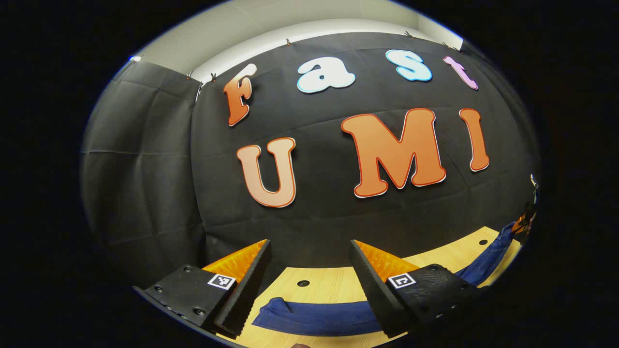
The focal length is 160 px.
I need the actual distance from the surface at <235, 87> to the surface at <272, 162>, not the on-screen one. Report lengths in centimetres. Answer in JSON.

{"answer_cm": 55.1}

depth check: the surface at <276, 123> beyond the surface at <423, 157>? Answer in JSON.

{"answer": true}

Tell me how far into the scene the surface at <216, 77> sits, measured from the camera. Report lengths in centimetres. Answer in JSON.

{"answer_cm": 69.9}

